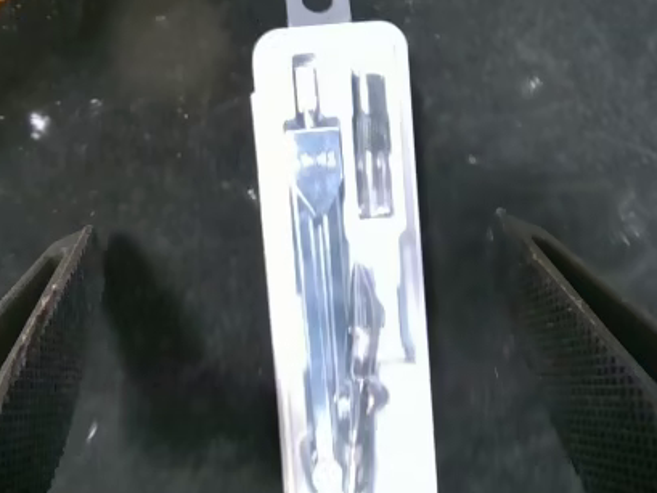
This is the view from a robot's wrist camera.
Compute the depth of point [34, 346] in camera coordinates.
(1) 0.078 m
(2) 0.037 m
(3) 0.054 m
1
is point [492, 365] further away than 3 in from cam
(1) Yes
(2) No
1
